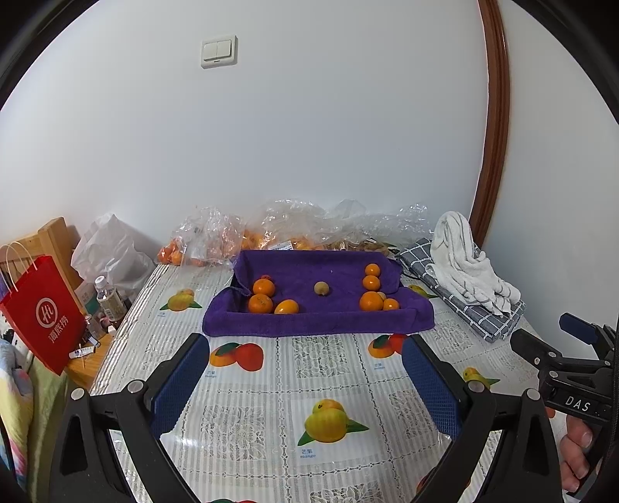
How much extra distance from the camera does the spot at (x=230, y=245) have compared with the spot at (x=148, y=355)?
Approximately 225 millimetres.

How much extra distance from the camera does the spot at (x=189, y=279) have compared with the spot at (x=220, y=352)?
Approximately 146 millimetres.

How much extra distance from the camera does the spot at (x=146, y=135) have compared with the spot at (x=449, y=357)?
Approximately 126 millimetres.

